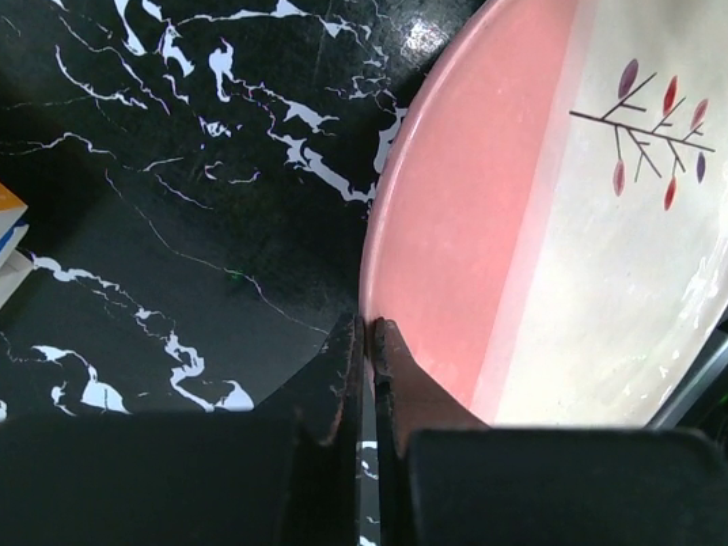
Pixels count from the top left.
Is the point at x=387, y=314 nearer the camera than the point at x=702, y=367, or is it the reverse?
The point at x=387, y=314.
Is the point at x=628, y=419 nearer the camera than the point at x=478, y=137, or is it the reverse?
The point at x=478, y=137.
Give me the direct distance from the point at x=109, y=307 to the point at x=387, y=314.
5.9 in.
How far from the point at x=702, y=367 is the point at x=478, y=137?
8.0 in.
